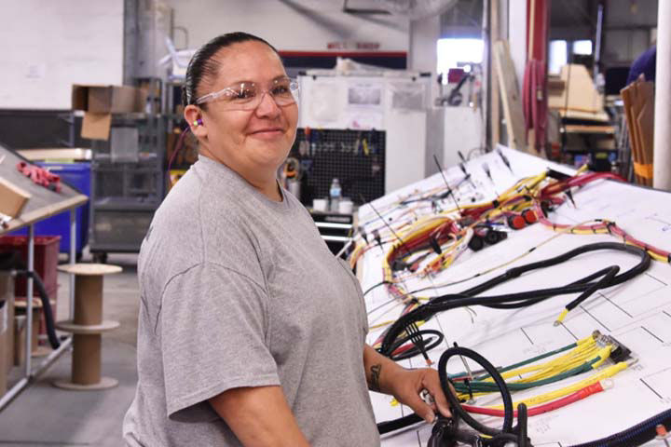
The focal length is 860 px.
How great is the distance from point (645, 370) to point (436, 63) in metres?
11.7

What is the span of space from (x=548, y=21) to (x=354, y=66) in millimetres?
1504

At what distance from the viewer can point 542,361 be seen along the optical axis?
1.55 m

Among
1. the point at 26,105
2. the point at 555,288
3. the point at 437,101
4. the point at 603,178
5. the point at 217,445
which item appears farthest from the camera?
the point at 26,105

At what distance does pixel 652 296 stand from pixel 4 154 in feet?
14.0

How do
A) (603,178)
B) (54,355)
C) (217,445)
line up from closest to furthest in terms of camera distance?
(217,445)
(603,178)
(54,355)

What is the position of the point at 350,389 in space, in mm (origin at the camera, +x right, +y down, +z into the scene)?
(23, 253, 1300)

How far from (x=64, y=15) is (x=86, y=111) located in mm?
6282

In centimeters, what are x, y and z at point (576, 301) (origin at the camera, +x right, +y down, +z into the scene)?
(49, 16, 176)

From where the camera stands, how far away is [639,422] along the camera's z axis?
1.16 m

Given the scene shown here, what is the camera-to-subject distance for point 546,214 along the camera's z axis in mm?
2752

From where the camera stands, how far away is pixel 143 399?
128 cm

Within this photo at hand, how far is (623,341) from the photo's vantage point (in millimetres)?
1465

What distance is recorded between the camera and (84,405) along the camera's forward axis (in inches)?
168

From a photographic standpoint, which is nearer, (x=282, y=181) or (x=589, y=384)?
(x=589, y=384)

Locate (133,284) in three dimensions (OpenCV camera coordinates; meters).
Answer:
(-1.82, 0.55, 7.73)

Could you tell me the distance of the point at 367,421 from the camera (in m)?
1.35

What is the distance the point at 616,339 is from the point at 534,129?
3.89 metres

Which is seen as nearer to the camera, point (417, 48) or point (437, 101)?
point (437, 101)

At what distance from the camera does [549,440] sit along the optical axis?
1243 millimetres

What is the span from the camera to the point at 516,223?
2.78m

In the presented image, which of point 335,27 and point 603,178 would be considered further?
point 335,27

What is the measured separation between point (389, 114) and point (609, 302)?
4270 millimetres
